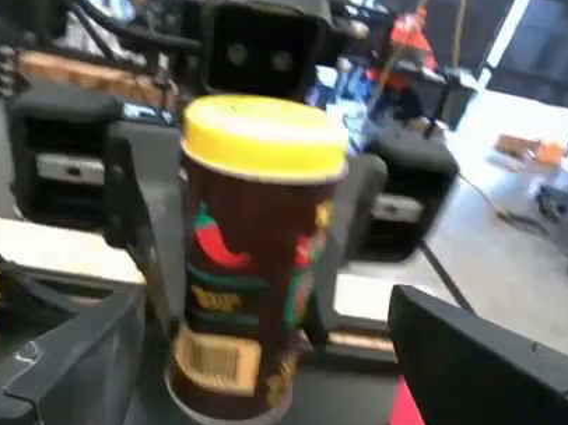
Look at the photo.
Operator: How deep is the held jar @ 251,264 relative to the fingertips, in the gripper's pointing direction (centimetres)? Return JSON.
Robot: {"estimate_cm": 2.0}
